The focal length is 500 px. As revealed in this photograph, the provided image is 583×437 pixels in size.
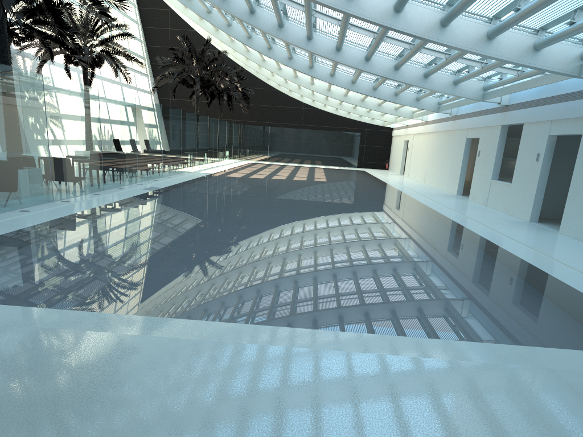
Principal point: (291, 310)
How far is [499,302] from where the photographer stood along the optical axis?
6.07 meters

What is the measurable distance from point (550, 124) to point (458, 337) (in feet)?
35.2

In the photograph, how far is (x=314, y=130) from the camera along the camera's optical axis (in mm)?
38338

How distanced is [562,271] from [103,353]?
7171mm

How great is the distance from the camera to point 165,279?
609 cm

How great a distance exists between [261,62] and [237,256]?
22969 mm

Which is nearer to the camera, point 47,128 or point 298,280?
point 298,280

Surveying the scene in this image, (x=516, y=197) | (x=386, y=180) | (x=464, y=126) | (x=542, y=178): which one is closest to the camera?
(x=542, y=178)

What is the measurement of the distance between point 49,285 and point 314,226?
20.8 ft

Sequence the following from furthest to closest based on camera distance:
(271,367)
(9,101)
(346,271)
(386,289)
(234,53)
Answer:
1. (234,53)
2. (9,101)
3. (346,271)
4. (386,289)
5. (271,367)

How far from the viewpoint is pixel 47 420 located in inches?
115

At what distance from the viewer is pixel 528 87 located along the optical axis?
488 inches

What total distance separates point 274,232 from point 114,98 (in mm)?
7953

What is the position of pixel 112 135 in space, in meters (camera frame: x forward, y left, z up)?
(14.27, 5.15, 5.05)

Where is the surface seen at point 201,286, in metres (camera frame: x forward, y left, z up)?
(5.90, 1.07, 0.29)

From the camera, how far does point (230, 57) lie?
37.7 m

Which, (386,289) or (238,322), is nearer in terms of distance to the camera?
(238,322)

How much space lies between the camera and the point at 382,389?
141 inches

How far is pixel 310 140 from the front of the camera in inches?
1520

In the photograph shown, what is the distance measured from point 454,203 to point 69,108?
12.3 meters

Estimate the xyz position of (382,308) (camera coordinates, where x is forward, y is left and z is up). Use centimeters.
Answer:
(557, -102, 3)

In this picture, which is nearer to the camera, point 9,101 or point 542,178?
point 9,101

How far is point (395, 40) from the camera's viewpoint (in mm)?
12724
